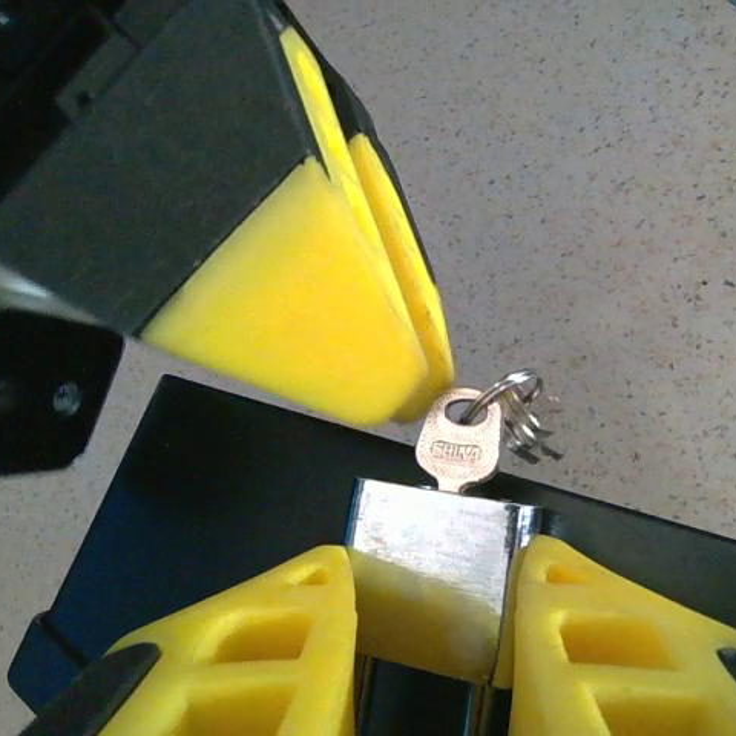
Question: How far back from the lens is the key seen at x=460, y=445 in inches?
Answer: 3.8

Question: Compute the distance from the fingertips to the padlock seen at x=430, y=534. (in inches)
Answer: 0.4

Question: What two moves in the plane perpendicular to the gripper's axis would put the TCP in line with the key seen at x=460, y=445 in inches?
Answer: right 0.2, then up 0.7

